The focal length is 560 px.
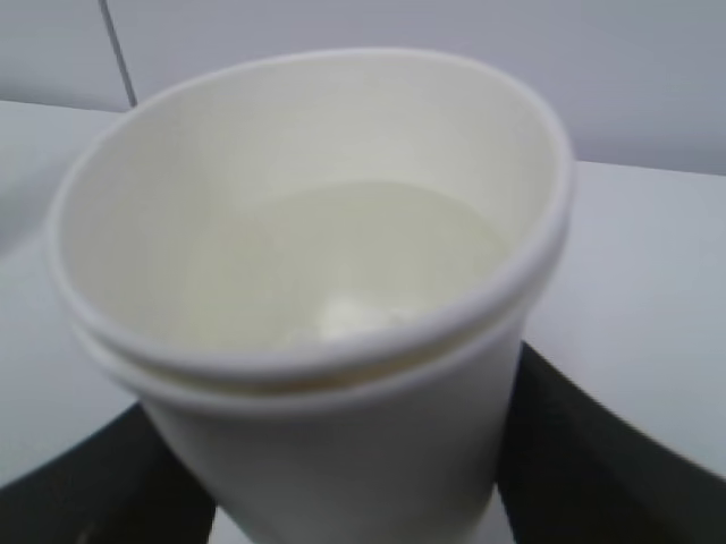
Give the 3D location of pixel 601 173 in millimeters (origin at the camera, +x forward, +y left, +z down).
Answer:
(293, -123, -41)

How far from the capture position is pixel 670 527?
0.201 feet

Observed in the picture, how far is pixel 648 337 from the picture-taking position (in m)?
0.200

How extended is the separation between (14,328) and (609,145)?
30.6 cm

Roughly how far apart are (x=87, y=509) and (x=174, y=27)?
1.221ft

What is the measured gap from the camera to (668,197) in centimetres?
27.0

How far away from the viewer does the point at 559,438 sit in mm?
85

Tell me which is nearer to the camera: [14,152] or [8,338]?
[8,338]

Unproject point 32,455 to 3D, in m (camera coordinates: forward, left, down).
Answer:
(0.183, 0.109, 0.066)

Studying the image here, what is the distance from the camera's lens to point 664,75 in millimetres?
278

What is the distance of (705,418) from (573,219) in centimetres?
11.3

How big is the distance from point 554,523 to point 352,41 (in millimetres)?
298

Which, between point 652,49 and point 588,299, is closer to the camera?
point 588,299

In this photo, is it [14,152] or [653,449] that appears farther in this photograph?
[14,152]

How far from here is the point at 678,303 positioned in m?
0.212

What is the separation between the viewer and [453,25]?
30.3 centimetres

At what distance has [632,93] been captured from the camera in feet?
0.949
